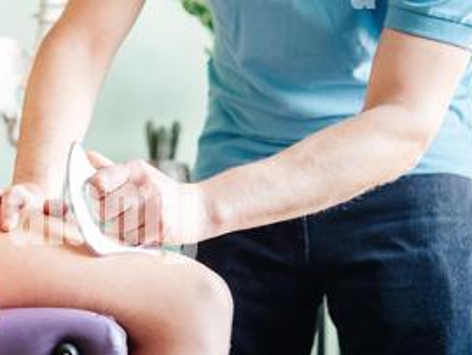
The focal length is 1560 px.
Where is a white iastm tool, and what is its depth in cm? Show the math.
Position in the image: (86, 214)
Edges: (70, 149), (114, 254)
Size in the image = √((114 − 70)² + (254 − 149)²) = 114 px
Actual size ≈ 10.0 cm
Distance = focal length × actual size / size in the image = 1560 × 10.0 / 114 = 136.8 cm
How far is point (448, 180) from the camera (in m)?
1.775
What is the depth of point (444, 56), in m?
1.606
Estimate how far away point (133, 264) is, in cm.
136.9
